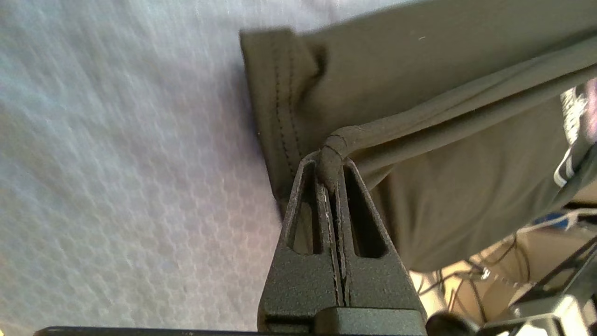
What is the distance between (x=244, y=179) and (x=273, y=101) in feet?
0.124

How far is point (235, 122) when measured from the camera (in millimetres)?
135

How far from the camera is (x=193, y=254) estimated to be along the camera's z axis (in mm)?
139

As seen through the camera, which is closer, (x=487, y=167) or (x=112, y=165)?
(x=112, y=165)

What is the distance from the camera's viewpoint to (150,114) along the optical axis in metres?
0.124

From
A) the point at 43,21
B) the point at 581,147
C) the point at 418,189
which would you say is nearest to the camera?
the point at 43,21

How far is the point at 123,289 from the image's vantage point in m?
0.135

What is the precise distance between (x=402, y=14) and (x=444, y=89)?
0.052 metres

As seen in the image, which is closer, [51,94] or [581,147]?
[51,94]

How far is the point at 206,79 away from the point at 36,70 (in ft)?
0.204

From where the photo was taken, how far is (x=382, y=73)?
163mm

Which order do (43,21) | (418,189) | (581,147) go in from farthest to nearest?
(581,147) → (418,189) → (43,21)

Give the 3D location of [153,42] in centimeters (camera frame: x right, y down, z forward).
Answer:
(-5.8, -5.2, 12.1)

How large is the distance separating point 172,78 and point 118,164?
0.041 m

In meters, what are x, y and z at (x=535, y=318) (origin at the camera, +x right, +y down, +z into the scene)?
(0.320, 0.196, 0.406)

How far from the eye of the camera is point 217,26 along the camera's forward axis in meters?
0.130

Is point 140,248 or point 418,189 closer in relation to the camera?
point 140,248

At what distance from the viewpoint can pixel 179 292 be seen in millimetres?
142

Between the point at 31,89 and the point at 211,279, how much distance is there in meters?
0.106

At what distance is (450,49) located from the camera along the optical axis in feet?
0.617

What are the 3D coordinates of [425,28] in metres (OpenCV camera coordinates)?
(0.076, -0.086, 0.179)

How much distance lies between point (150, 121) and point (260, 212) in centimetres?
6.3

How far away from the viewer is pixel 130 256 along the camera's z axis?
13.1 centimetres
